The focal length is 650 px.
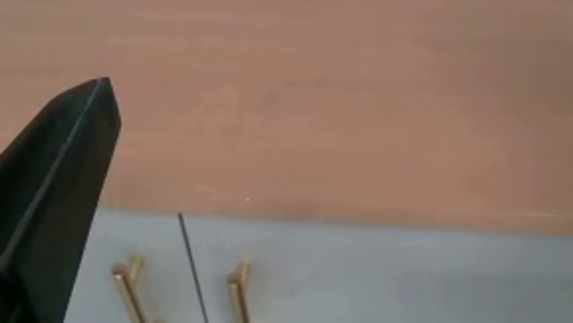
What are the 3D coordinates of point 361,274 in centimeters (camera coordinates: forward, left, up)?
(47.3, -5.5, -8.2)

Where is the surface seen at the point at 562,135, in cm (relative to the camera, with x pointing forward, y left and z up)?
(44.4, -19.3, 1.8)

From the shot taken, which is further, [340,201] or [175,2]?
[175,2]

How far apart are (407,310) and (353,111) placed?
0.165m

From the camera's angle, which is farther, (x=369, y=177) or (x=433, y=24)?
(x=433, y=24)

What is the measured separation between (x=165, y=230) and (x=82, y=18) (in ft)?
0.718

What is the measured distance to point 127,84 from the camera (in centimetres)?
48.9

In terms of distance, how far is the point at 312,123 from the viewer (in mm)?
456

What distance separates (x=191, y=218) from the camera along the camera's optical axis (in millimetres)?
426

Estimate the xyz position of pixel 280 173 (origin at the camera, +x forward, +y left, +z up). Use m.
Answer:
(0.423, 0.004, -0.007)

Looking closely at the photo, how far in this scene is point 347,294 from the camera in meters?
0.496

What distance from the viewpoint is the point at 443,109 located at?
46.5 centimetres

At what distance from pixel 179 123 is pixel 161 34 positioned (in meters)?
0.113

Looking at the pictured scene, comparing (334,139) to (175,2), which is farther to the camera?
(175,2)

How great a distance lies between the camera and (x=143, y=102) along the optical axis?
0.474 meters

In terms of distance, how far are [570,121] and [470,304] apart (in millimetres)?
157

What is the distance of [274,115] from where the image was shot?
1.515 ft

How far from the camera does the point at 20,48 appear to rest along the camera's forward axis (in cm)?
52.4

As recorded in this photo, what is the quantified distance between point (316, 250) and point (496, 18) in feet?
0.865

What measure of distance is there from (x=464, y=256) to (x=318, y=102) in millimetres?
151

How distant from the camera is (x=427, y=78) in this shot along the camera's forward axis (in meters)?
0.491
